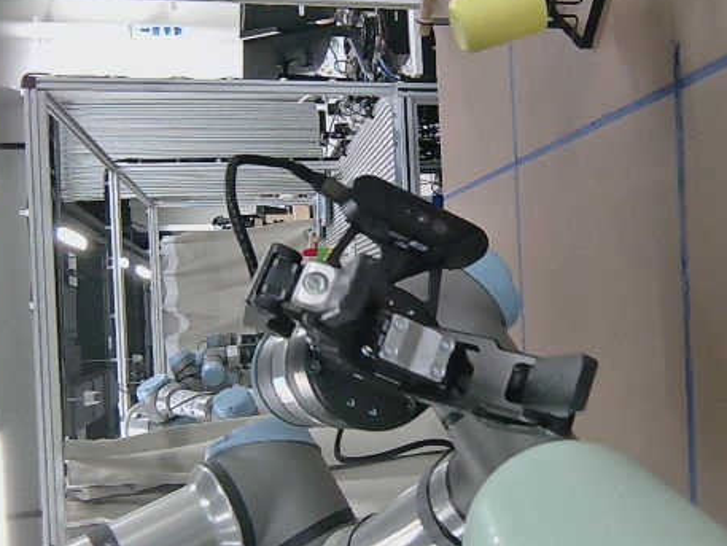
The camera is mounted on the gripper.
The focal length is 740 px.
Let me know the depth of pixel 113,478.
Pixel 113,478 sits about 1.80 m away.
What's the spatial distance between pixel 724,479 and pixel 116,468?
Close to 1.54 m.
Tell me the distance between pixel 660,51 and pixel 691,195.
Somewhere around 0.14 m.
Find the distance between pixel 481,85 and pixel 241,519.
They're about 0.82 m apart.
Where along the depth axis is pixel 481,85, counting from the camera?
Maybe 1.18 m.
i need the depth for pixel 116,468
The camera is 1.81 m from pixel 116,468.
Distance of pixel 660,51 from the lens?
0.67 m from the camera.
Work out how far pixel 241,519 is from the camera's viewpoint.
It's 0.60 m away.
